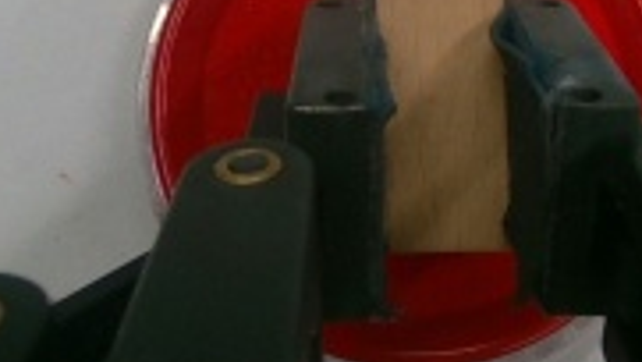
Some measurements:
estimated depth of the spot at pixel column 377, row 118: 7.9 centimeters
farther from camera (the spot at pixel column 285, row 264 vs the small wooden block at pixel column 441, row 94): the small wooden block at pixel column 441, row 94
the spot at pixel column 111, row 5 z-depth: 12.7 centimeters
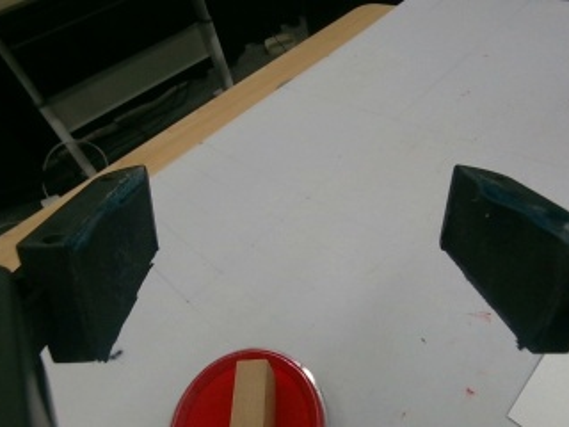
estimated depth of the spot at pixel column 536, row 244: 7.3 centimeters
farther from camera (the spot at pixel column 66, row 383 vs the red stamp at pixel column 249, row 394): the spot at pixel column 66, row 383
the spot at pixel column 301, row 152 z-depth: 34.8 centimeters
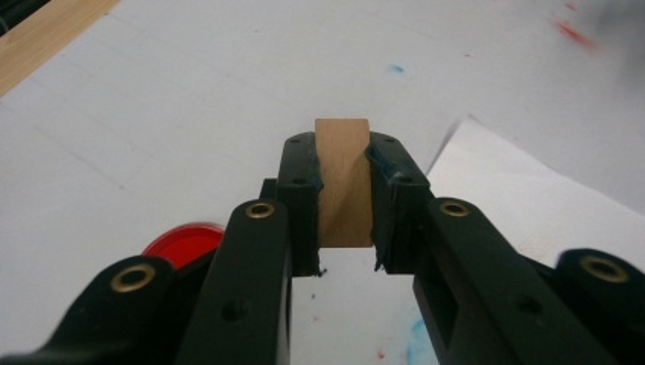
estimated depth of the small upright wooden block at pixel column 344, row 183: 9.4 centimeters
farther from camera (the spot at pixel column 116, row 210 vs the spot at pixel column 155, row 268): the spot at pixel column 116, row 210
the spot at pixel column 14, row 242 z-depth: 22.1 centimeters
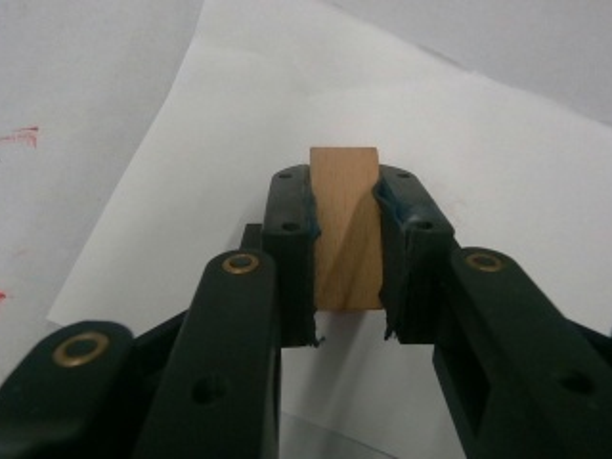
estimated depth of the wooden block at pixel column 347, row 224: 9.1 centimeters
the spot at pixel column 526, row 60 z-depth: 12.1 centimeters
